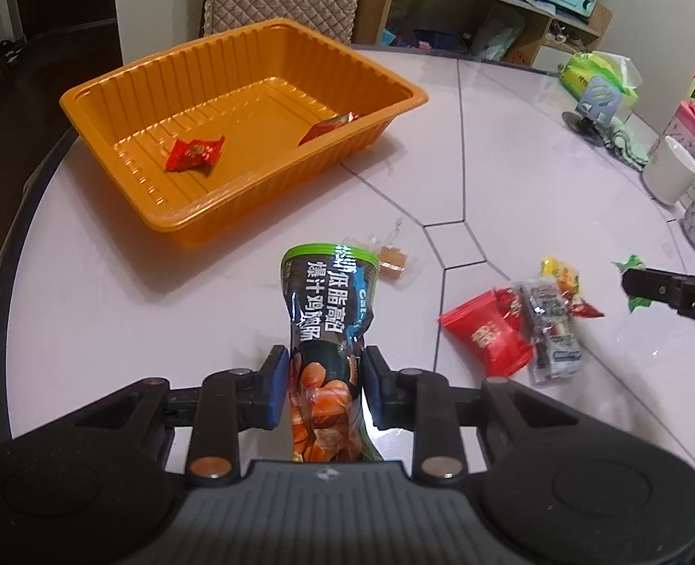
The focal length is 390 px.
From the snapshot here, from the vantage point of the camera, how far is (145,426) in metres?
0.071

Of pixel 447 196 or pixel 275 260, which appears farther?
pixel 447 196

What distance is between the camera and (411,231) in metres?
0.325

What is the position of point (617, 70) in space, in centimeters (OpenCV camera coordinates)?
(51.0, -37.8, 52.2)

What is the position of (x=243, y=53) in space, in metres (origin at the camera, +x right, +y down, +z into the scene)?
(-0.111, -0.249, 0.366)

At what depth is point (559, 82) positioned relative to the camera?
2.103 ft

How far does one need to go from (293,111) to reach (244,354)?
265 mm

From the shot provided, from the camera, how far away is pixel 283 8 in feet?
2.889

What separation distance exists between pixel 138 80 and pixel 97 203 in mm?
126

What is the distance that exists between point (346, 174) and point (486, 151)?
184mm

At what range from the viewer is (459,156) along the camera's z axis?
401mm

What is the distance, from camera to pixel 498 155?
42.1 centimetres

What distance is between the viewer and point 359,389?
0.145 meters

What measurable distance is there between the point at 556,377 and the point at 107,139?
436mm

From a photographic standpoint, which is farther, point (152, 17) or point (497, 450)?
point (152, 17)

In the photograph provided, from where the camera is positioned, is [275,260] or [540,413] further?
[275,260]

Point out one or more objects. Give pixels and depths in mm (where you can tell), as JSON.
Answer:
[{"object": "clear-wrapped brown sweet", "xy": [392, 260]}, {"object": "orange tray", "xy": [189, 225]}, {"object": "green wrapper", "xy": [631, 261]}, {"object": "tall dark snack pouch", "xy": [328, 310], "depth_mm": 158}]

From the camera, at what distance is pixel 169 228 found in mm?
199
